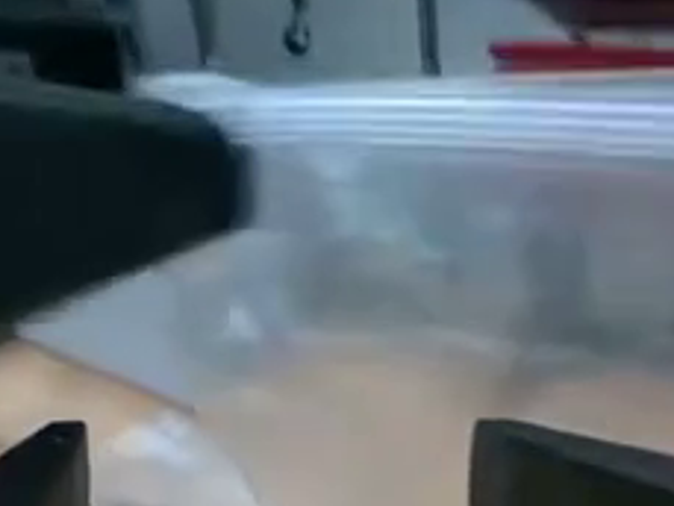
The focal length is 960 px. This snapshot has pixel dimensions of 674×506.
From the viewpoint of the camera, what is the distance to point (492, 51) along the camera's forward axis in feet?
4.99

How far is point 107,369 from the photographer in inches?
20.51

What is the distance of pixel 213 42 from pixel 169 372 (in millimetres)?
3294

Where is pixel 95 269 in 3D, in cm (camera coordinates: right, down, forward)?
(-2.6, 0.2, 10.0)

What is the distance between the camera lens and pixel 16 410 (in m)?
0.50

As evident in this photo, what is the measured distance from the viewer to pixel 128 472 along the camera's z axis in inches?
17.43

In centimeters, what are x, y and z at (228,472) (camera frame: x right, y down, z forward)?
(-5.1, 10.2, 43.7)

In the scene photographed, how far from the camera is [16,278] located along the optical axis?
0.10 m

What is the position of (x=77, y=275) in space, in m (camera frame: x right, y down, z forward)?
(-0.028, 0.002, 0.100)

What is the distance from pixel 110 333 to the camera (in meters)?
0.51

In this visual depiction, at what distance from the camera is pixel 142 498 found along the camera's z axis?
0.42 m

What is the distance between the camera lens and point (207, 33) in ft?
11.80

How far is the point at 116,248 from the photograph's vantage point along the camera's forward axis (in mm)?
99

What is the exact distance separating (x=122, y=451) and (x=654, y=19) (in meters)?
1.10
